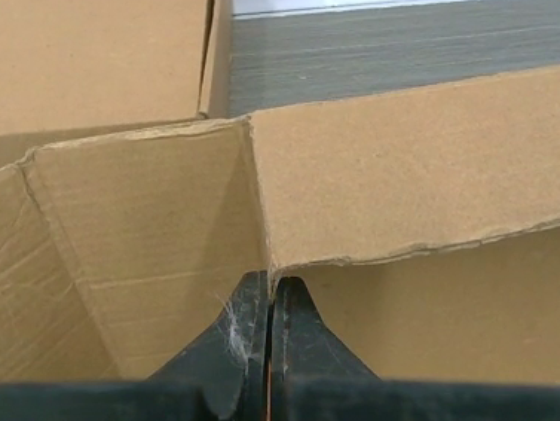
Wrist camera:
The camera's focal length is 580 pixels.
<question>How far away from the viewer does the surface at (315, 314) sit?
(1) 7.0 cm (2) 11.6 cm</question>
<answer>2</answer>
<question>Which is nearer to the camera, would you say: the surface at (112, 272) or the surface at (432, 130)?
(1) the surface at (112, 272) (2) the surface at (432, 130)</question>
<answer>2</answer>
<question>Has the surface at (238, 366) got more than 20 cm of space between it and the camera?
(1) No (2) Yes</question>
<answer>1</answer>
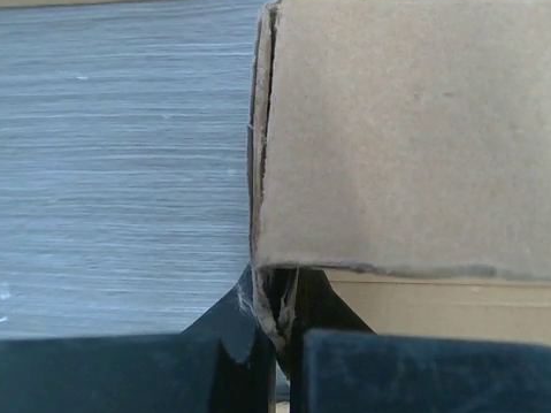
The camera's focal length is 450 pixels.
<question>How far away from the viewer does the surface at (464, 308) sit?
(1) 12.1 cm (2) 3.3 cm (3) 23.4 cm (4) 6.3 cm</question>
<answer>3</answer>
<question>Which is nearer to the camera, would you say: the surface at (267, 343) or the surface at (234, 219)?
(1) the surface at (267, 343) (2) the surface at (234, 219)</question>
<answer>1</answer>
<question>Has the surface at (534, 59) got more than 4 cm of space between it and the camera?
(1) No (2) Yes</question>
<answer>2</answer>
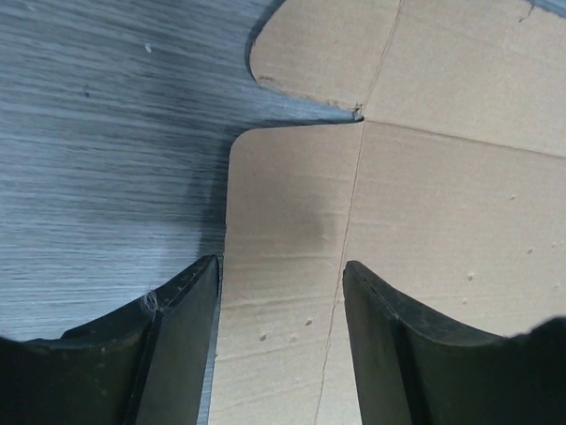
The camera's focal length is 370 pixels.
<question>How far away from the viewer does the surface at (171, 409) sit?
(1) 8.9 cm (2) 6.1 cm (3) 4.2 cm</question>
<answer>1</answer>
<question>Which is nearer to the camera, would you say: the surface at (355, 310) or the surface at (491, 317)?
(1) the surface at (355, 310) (2) the surface at (491, 317)</question>
<answer>1</answer>
<question>Has the surface at (86, 222) got more than 8 cm of space between it and the camera?
(1) No (2) Yes</question>
<answer>2</answer>
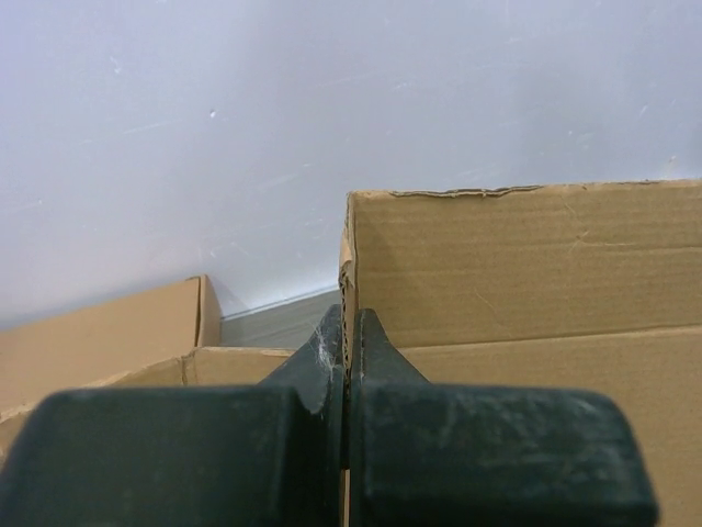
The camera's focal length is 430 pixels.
<question>How far away from the viewer does the surface at (6, 392) sit?
(1) 7.9 cm (2) 39.5 cm (3) 13.5 cm (4) 23.1 cm</question>
<answer>2</answer>
<question>Which is nearer to the camera, would you say: the surface at (540, 483) or the surface at (160, 42)?
(1) the surface at (160, 42) (2) the surface at (540, 483)</question>
<answer>2</answer>
<question>Has the surface at (312, 136) got more than 30 cm of space between it and the camera?
(1) No (2) Yes</question>
<answer>2</answer>
